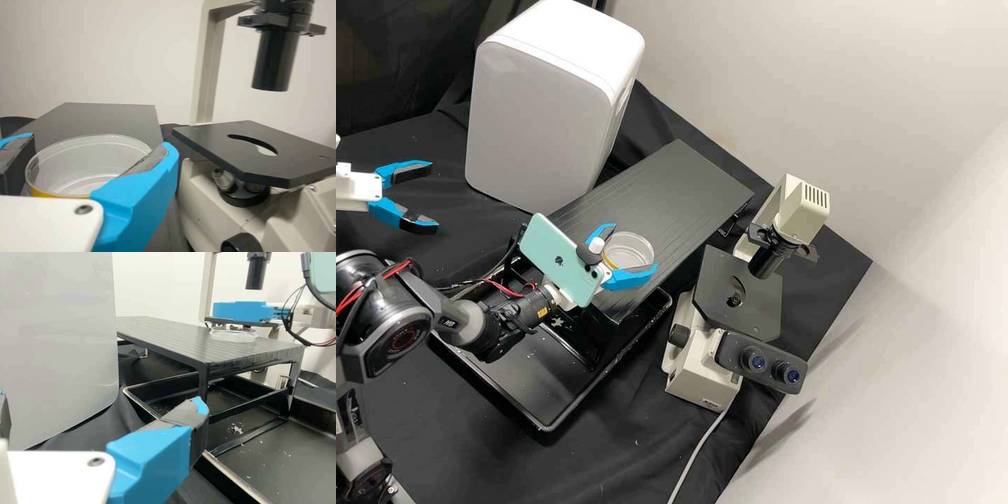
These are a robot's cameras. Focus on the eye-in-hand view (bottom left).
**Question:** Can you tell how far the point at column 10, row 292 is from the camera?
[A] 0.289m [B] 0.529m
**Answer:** [A] 0.289m

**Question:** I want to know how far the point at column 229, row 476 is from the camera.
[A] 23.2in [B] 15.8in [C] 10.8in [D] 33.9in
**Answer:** [C] 10.8in

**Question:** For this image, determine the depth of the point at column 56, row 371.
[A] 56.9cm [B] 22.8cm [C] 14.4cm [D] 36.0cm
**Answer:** [D] 36.0cm

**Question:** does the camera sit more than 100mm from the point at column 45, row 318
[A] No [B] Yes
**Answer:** [B] Yes

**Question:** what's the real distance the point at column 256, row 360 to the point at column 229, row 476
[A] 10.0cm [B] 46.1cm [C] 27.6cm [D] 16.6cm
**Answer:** [D] 16.6cm

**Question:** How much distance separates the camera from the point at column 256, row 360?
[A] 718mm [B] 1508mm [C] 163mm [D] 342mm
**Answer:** [D] 342mm

